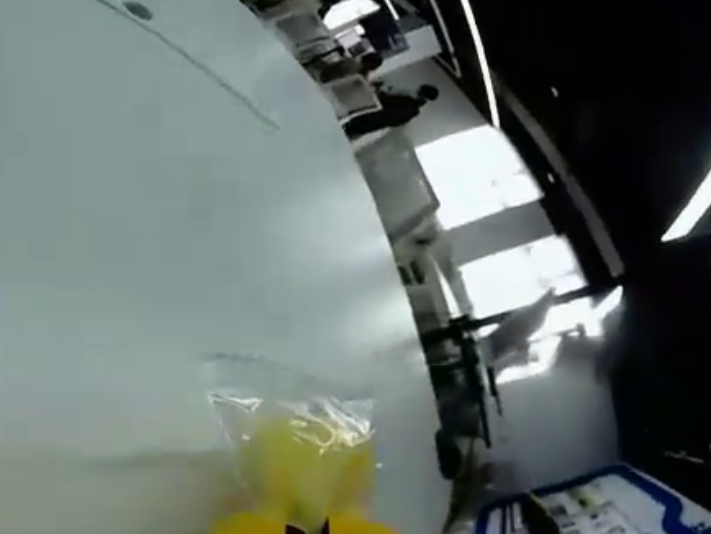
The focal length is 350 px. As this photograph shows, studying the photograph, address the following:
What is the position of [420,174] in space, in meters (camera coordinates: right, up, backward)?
(0.242, 0.347, -1.243)

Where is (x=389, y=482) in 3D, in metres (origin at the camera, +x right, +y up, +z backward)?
(0.039, -0.207, -0.292)

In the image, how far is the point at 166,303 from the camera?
140mm

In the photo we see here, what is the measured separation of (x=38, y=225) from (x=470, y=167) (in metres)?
3.778

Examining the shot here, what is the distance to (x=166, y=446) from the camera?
108 millimetres

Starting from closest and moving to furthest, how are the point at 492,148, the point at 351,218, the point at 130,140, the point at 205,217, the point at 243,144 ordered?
the point at 130,140
the point at 205,217
the point at 243,144
the point at 351,218
the point at 492,148

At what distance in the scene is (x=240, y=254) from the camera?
0.685ft

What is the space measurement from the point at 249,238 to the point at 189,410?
0.420ft

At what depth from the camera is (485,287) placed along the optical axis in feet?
9.876

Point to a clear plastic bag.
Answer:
[295, 448]

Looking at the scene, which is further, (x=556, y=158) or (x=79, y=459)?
(x=556, y=158)

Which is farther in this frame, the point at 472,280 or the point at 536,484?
the point at 472,280

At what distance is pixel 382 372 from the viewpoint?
1.231 ft

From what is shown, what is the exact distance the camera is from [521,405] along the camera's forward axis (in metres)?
2.538

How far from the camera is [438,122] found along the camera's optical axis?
3761mm

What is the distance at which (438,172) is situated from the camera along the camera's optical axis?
3549 mm

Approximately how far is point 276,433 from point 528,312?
0.762 metres

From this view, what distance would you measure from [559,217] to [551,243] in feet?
0.998
